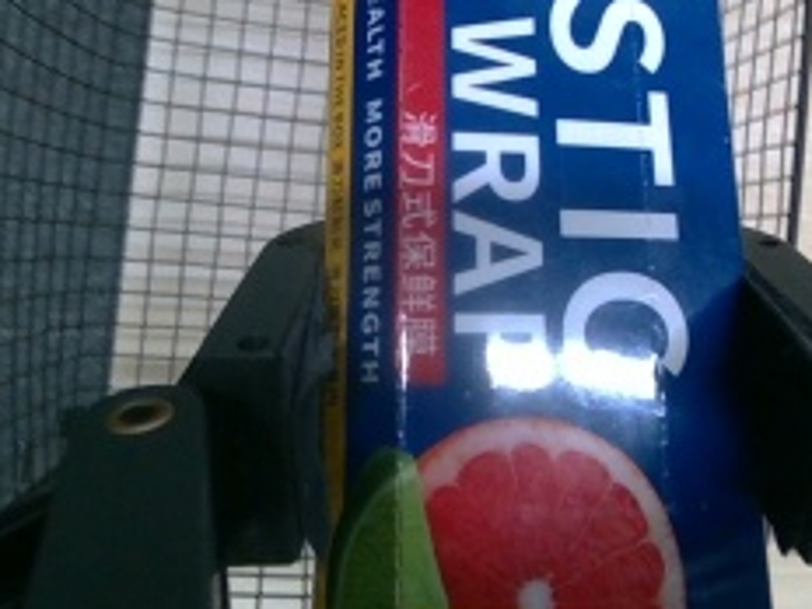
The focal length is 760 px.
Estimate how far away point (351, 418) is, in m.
0.078
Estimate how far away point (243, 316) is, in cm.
7.9
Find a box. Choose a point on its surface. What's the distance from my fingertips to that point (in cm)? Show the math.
Where the fingertips would meet: at (509, 281), depth ≈ 11.4 cm
Box: at (551, 523), depth ≈ 7.7 cm
Ahead = object depth − fingertip depth = 7.7 − 11.4 = -3.7 cm
Right of the fingertips ≈ 0.1 cm
Down from the fingertips ≈ 2.2 cm
Distance = √(ahead² + right² + down²) = √((-3.7)² + 0.1² + 2.2²) = 4.3 cm
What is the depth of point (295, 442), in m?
0.074
